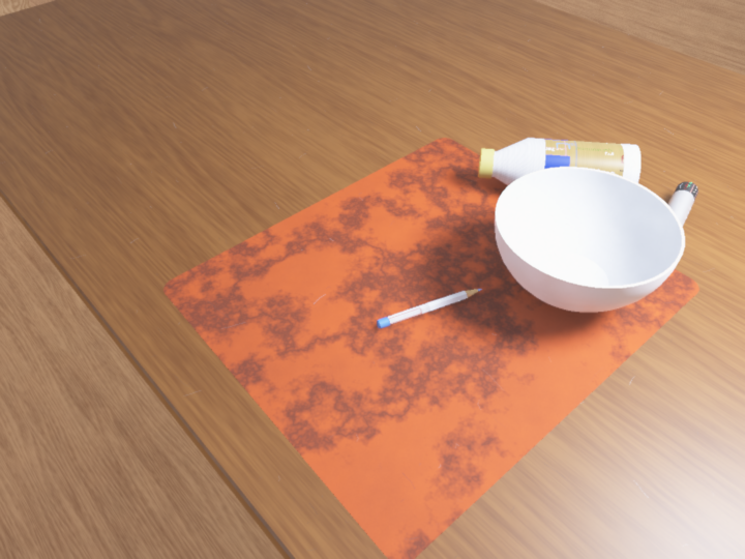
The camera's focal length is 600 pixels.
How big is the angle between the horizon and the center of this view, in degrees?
46°
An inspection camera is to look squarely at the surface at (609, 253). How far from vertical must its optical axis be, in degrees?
43°
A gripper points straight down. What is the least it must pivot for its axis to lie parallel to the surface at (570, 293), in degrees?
9°
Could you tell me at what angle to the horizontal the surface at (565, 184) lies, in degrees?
78°
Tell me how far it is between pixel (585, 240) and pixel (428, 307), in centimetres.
17 cm
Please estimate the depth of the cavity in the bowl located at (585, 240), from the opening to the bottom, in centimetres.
7 cm
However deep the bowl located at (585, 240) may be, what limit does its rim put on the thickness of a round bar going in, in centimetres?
15 cm
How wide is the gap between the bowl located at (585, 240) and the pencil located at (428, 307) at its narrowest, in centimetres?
3 cm
